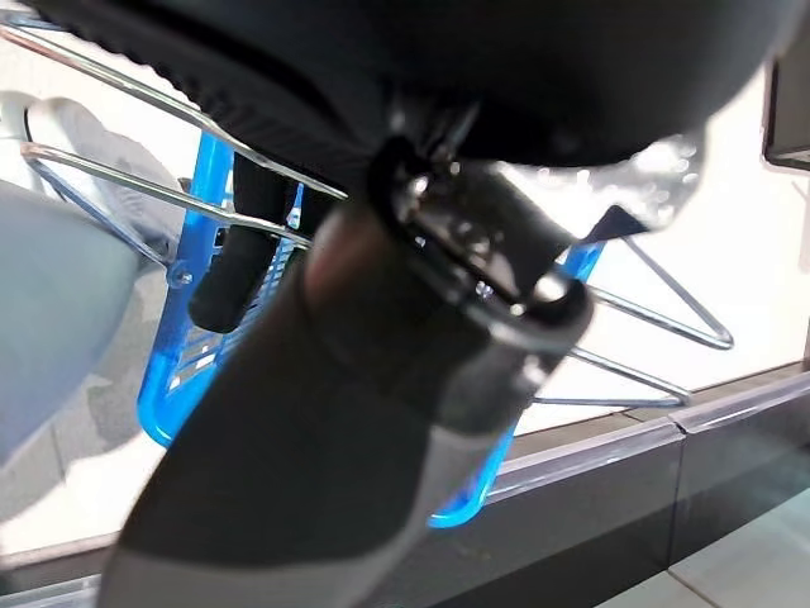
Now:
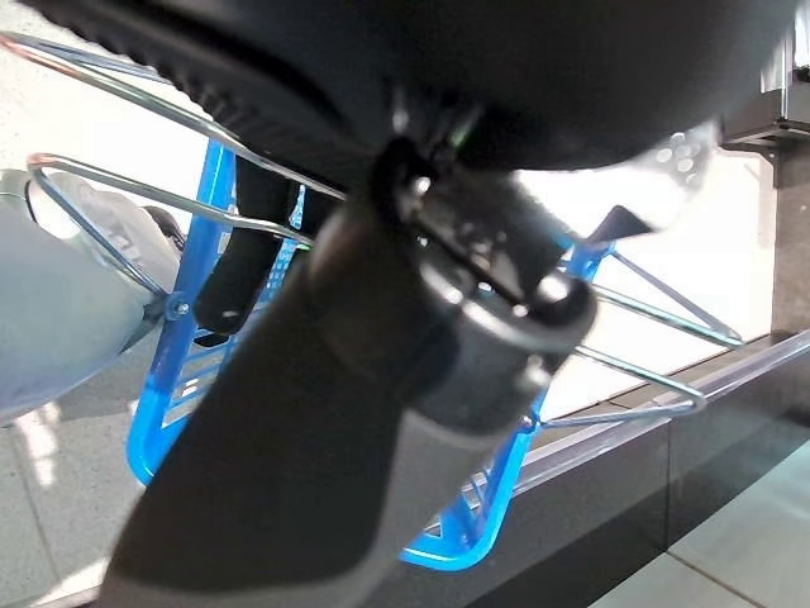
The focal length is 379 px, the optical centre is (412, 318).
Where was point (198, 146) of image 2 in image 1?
hidden
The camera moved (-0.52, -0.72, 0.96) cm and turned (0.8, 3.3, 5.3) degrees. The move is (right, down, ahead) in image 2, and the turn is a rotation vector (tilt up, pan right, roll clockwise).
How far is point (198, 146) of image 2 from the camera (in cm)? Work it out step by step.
In image 1: hidden, so can't triangulate
Depth by eye ≈ 47.6 cm
